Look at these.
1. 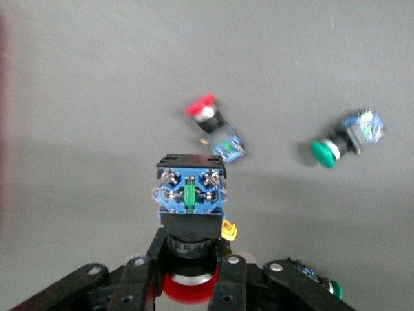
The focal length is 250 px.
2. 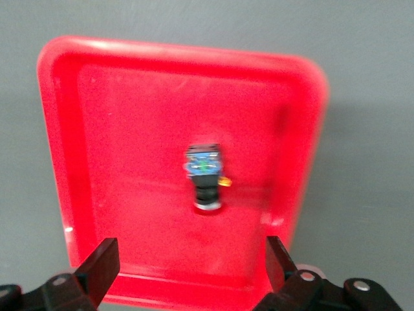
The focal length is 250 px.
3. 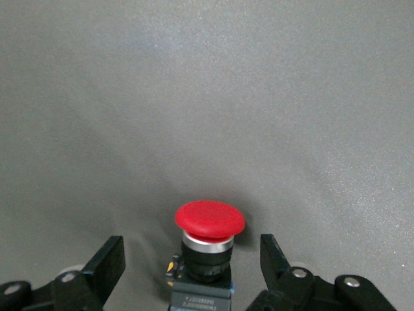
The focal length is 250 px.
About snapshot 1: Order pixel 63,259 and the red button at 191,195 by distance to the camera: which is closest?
The red button at 191,195.
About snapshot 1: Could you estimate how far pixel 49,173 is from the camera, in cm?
Approx. 32.5 cm.
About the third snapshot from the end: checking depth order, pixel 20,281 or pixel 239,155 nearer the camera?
Pixel 239,155.
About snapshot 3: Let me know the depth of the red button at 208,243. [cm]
Approx. 12.8 cm.
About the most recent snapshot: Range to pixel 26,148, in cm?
Approx. 16.2 cm.
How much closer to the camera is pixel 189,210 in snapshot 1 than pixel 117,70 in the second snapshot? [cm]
13.2 cm.
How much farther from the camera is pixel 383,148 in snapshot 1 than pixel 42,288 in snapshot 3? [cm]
21.6 cm.
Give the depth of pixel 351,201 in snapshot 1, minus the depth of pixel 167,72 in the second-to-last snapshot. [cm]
9.1 cm.
